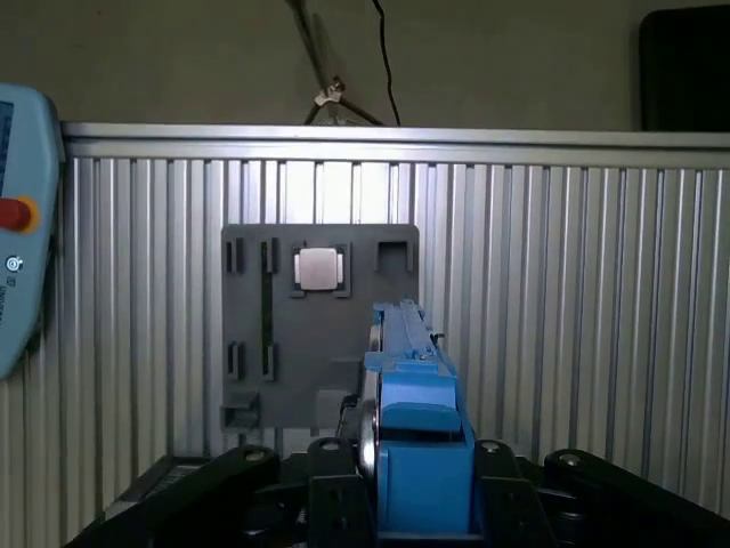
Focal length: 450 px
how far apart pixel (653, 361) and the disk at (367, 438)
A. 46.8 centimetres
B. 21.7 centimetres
A.
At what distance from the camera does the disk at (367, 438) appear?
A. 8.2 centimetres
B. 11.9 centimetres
B.
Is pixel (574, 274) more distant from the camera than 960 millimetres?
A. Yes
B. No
B.
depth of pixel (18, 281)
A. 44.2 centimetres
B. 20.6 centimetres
A.
